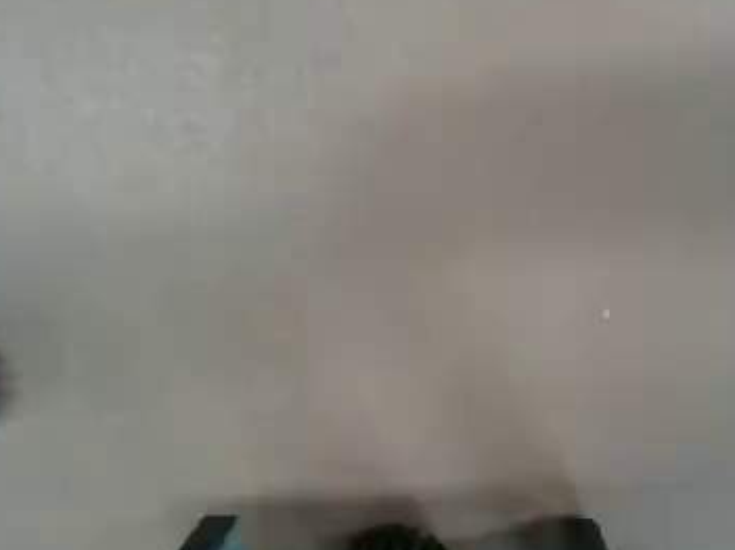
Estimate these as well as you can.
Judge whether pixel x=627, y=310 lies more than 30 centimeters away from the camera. No
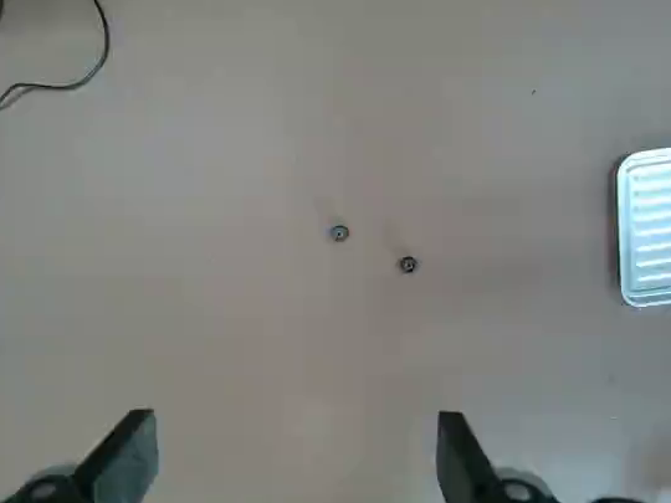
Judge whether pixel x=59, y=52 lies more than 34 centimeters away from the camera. Yes
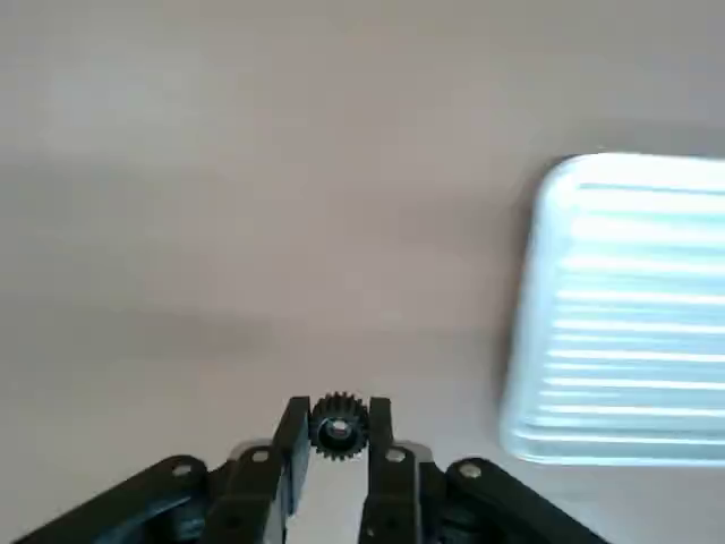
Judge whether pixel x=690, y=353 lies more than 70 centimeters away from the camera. No
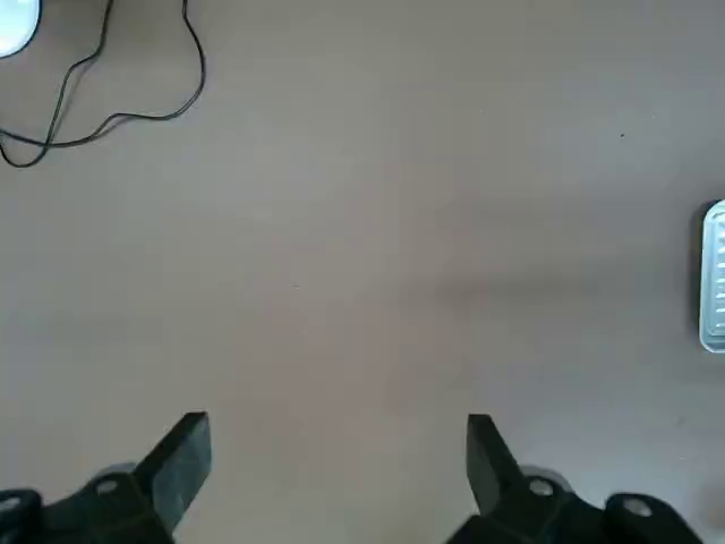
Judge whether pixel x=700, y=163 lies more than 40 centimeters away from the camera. Yes
